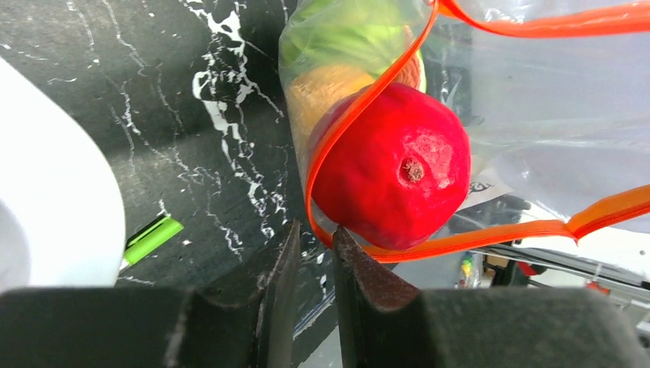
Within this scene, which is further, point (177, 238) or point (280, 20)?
point (280, 20)

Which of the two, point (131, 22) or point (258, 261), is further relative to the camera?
point (131, 22)

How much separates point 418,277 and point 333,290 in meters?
0.245

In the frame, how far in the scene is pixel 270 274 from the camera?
0.086 m

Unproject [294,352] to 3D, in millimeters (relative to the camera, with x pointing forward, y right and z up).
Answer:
(387, -29, -194)

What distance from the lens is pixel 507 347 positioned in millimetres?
30

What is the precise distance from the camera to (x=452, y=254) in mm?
720

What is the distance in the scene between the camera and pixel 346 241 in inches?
4.51

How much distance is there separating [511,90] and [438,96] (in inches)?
6.93

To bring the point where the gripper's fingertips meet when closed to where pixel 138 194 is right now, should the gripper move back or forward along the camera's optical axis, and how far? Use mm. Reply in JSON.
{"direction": "forward", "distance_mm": 82}

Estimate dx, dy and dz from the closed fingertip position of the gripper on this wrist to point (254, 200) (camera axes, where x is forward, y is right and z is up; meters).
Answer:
(0.158, -0.057, 0.006)

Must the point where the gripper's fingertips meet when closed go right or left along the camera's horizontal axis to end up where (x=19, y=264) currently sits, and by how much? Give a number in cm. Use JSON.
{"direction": "left", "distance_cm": 7.2}

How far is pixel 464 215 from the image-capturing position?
1.492 ft

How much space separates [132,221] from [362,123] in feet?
0.591

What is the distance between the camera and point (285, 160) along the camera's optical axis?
1.063 ft

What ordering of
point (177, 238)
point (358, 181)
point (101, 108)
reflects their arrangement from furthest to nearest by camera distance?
point (177, 238) → point (101, 108) → point (358, 181)

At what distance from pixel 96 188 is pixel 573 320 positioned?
0.331ft

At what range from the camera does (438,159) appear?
5.63 inches

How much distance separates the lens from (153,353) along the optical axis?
0.098 ft

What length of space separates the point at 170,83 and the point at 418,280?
1.743 feet

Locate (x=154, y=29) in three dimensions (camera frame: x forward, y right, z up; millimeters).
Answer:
(219, -110, 105)

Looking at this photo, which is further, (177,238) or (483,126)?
(483,126)

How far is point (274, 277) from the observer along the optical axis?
3.30 inches

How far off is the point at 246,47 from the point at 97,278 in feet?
0.750

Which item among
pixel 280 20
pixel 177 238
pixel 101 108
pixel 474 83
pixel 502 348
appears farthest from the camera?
pixel 474 83

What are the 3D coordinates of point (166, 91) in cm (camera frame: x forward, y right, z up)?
(23.2, -10.8, 6.7)

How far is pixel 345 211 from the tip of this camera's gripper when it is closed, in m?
0.016
